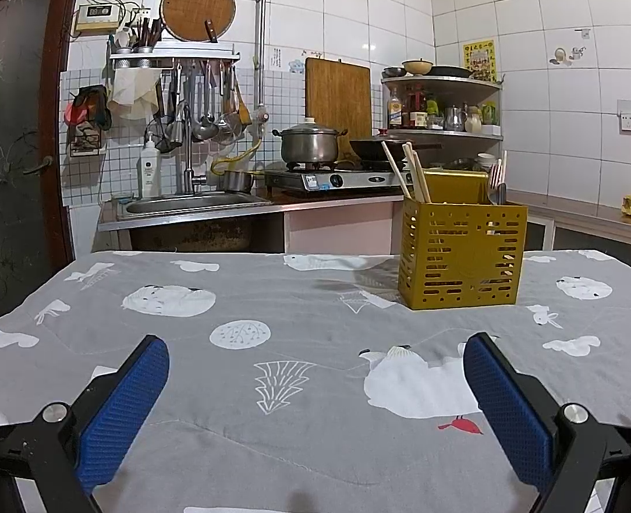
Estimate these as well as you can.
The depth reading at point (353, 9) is one hundred seventy-five centimetres.
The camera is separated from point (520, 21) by one hundred fifty-four centimetres.
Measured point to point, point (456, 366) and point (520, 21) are two hundred twenty-three centimetres apart.
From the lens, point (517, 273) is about forty-one centimetres away.
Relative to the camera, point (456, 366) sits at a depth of thirty centimetres.
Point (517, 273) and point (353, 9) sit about one hundred ninety-nine centimetres from each other.
